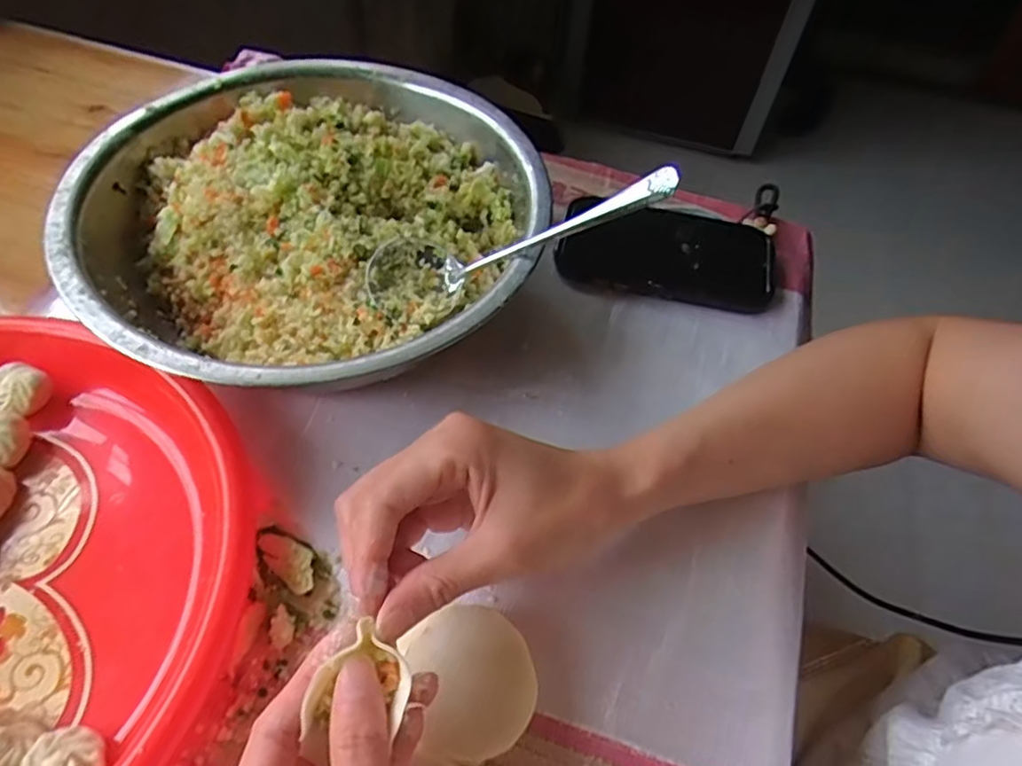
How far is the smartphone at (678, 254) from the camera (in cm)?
46.0
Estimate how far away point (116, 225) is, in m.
0.37
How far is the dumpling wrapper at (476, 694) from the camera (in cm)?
28.5
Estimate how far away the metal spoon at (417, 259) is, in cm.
35.1
